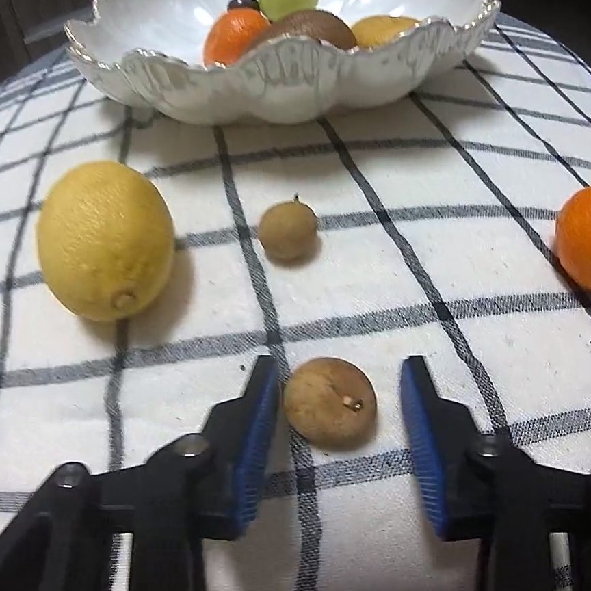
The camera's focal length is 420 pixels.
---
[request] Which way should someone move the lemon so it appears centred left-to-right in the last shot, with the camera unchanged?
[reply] right
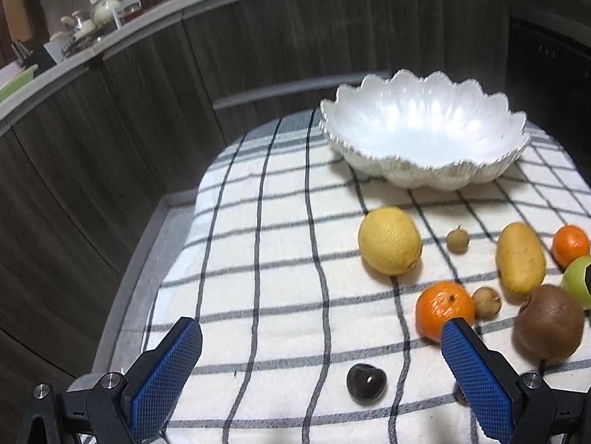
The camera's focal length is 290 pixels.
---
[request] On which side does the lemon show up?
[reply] right
